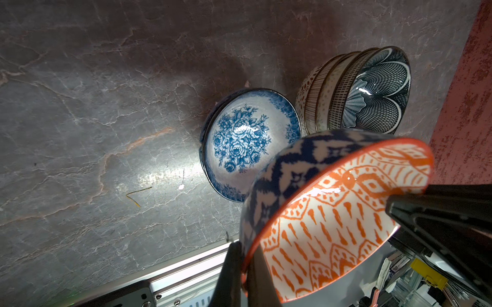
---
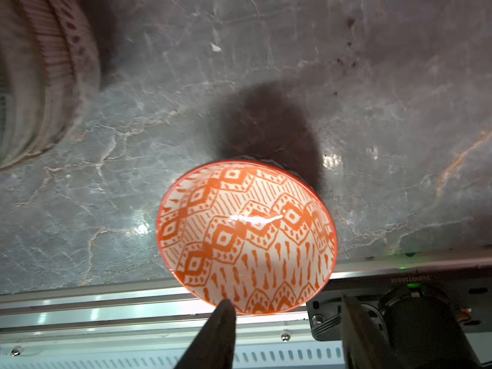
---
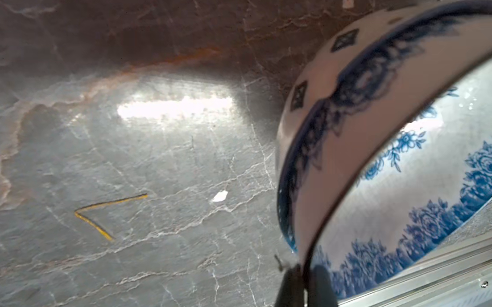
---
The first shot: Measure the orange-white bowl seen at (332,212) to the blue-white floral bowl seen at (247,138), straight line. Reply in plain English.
The estimated distance from the blue-white floral bowl seen at (247,138) to the orange-white bowl seen at (332,212) is 13 centimeters.
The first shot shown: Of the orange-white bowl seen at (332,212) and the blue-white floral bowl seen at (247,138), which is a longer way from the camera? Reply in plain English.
Ranking the orange-white bowl seen at (332,212) and the blue-white floral bowl seen at (247,138) by depth, the farther comes out as the blue-white floral bowl.
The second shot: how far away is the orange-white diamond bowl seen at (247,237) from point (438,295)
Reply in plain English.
The actual distance between point (438,295) and the orange-white diamond bowl seen at (247,237) is close to 18 centimeters.
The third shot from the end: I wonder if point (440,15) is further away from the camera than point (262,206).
Yep
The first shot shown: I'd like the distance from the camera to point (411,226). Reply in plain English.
The distance between the camera and point (411,226) comes out to 11 centimeters.
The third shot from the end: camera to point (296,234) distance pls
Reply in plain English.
Point (296,234) has a depth from the camera of 14 centimeters.
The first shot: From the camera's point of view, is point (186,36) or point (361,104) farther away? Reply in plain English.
Between point (361,104) and point (186,36), the more distant from the lens is point (361,104).
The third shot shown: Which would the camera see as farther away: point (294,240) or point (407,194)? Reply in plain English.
Seen from the camera, of point (294,240) and point (407,194) the further one is point (407,194).
